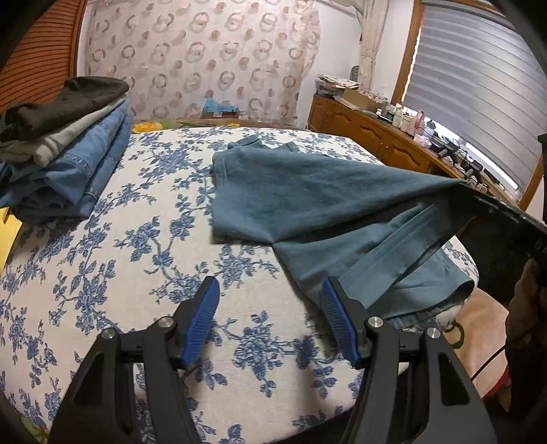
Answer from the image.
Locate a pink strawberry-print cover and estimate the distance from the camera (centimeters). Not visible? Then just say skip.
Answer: skip
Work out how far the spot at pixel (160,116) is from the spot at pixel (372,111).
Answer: 196.4 cm
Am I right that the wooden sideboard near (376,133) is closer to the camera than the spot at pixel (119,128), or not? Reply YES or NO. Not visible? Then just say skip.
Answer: NO
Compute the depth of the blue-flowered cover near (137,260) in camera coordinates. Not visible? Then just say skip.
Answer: 14.9 cm
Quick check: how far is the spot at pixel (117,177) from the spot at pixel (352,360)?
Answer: 31.1 cm
